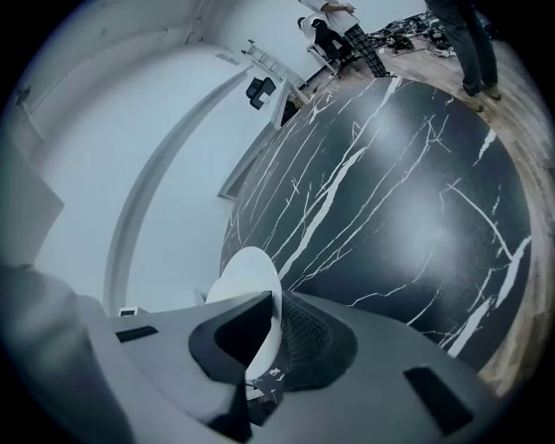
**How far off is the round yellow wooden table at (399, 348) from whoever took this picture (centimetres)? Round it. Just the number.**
Not in the image

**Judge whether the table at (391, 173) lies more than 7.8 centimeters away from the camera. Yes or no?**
Yes

